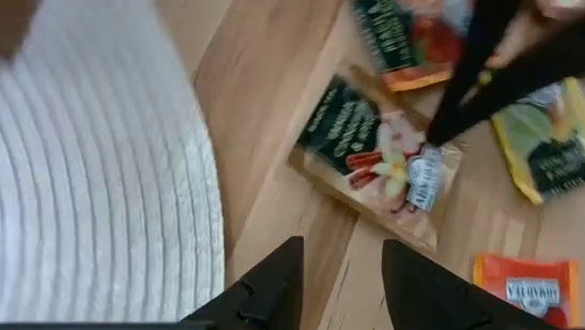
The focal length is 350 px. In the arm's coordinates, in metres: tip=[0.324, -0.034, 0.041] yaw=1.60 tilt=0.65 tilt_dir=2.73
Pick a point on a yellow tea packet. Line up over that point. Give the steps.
Yellow tea packet: at (363, 153)
Going straight down, the gripper lands at: (316, 261)
Error right in the picture ≈ 0.020 m
Error up in the picture ≈ 0.047 m
Picture right, in the arm's axes = (cos(yaw), sin(yaw)) = (cos(1.60), sin(1.60)) = (-0.029, 1.000)
Picture up, in the arm's axes = (-sin(yaw), cos(yaw)) = (-1.000, -0.029)
Move = error right × picture right + error up × picture up = 0.020 × (-0.029, 1.000) + 0.047 × (-1.000, -0.029) = (-0.048, 0.019) m
Target = tip + move = (0.324, -0.034) + (-0.048, 0.019) = (0.276, -0.015) m
Length of the move = √((-0.048)² + 0.019²) = 0.052 m
Lined up before moving (within 0.02 m)? 0.052 ≥ 0.02, so no
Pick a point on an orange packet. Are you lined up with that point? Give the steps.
Orange packet: at (532, 284)
Going straight down, the gripper lands at: (316, 261)
Error right in the picture ≈ 0.113 m
Error up in the picture ≈ -0.011 m
Picture right, in the arm's axes = (cos(yaw), sin(yaw)) = (cos(1.60), sin(1.60)) = (-0.029, 1.000)
Picture up, in the arm's axes = (-sin(yaw), cos(yaw)) = (-1.000, -0.029)
Move = error right × picture right + error up × picture up = 0.113 × (-0.029, 1.000) + (-0.011) × (-1.000, -0.029) = (0.008, 0.113) m
Target = tip + move = (0.324, -0.034) + (0.008, 0.113) = (0.332, 0.079) m
Length of the move = √(0.008² + 0.113²) = 0.113 m
Lined up (within 0.02 m)? 0.113 ≥ 0.02, so no
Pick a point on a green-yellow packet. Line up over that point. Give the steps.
Green-yellow packet: at (543, 126)
Going straight down, the gripper lands at: (316, 261)
Error right in the picture ≈ 0.126 m
Error up in the picture ≈ 0.071 m
Picture right, in the arm's axes = (cos(yaw), sin(yaw)) = (cos(1.60), sin(1.60)) = (-0.029, 1.000)
Picture up, in the arm's axes = (-sin(yaw), cos(yaw)) = (-1.000, -0.029)
Move = error right × picture right + error up × picture up = 0.126 × (-0.029, 1.000) + 0.071 × (-1.000, -0.029) = (-0.075, 0.124) m
Target = tip + move = (0.324, -0.034) + (-0.075, 0.124) = (0.249, 0.090) m
Length of the move = √((-0.075)² + 0.124²) = 0.145 m
Lined up before moving (within 0.02 m)? 0.145 ≥ 0.02, so no
